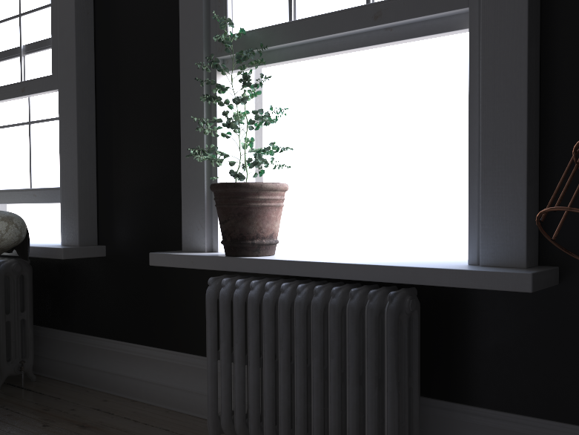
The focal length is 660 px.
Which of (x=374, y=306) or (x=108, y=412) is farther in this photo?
(x=108, y=412)

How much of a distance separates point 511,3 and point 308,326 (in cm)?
149

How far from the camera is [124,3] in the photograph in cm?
400

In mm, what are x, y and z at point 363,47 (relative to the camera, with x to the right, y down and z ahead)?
(325, -741, 2885)

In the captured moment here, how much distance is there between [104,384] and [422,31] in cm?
285

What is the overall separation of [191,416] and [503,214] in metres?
2.10

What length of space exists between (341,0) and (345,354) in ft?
5.04

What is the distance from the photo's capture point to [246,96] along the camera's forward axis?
2958 mm

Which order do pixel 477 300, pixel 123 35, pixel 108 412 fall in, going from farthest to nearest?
pixel 123 35
pixel 108 412
pixel 477 300

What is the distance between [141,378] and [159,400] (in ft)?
0.67

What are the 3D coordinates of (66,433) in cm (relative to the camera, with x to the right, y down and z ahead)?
(-113, 110, 336)

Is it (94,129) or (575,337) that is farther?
(94,129)

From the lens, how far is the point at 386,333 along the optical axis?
7.97ft

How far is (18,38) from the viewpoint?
4.59 meters

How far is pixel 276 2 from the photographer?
315cm

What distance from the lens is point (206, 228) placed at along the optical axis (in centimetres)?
340

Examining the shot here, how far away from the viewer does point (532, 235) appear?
2397 mm

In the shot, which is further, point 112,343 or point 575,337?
point 112,343

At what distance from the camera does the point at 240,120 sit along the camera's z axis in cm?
312

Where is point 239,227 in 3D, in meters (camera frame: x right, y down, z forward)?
(-0.23, 0.05, 3.03)

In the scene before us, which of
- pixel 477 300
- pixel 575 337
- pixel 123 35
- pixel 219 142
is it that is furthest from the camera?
pixel 123 35

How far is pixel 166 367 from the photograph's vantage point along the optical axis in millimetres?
3782

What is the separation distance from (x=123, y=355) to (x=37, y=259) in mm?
1111
